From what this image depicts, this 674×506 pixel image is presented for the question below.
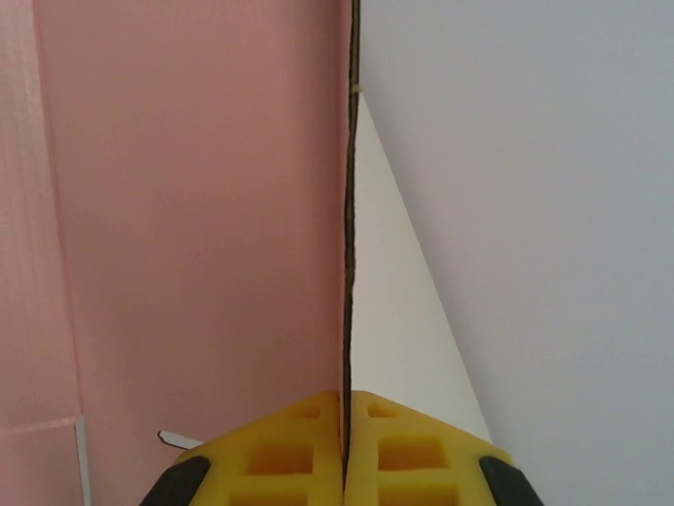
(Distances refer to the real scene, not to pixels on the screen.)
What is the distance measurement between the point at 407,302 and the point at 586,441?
28.6cm

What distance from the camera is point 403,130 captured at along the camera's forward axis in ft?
1.620

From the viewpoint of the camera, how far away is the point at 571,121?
400mm

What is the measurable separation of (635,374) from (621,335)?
0.149 feet

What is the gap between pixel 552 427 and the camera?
0.500 m

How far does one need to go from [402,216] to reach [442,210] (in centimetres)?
6.2

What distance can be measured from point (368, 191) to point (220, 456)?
370 millimetres

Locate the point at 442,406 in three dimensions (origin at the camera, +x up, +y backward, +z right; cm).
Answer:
(-16.2, -43.1, 10.9)

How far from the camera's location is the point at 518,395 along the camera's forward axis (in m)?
0.513

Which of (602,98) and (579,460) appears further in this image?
(579,460)

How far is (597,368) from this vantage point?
452mm

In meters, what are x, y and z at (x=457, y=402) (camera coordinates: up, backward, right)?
(-0.168, -0.460, 0.133)

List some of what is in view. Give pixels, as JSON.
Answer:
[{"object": "pink card", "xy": [201, 211]}]

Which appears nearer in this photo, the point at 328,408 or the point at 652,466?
the point at 328,408

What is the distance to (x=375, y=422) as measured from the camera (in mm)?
75

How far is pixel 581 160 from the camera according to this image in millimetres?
404

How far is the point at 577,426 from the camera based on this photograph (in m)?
0.482

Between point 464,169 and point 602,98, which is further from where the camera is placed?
point 464,169
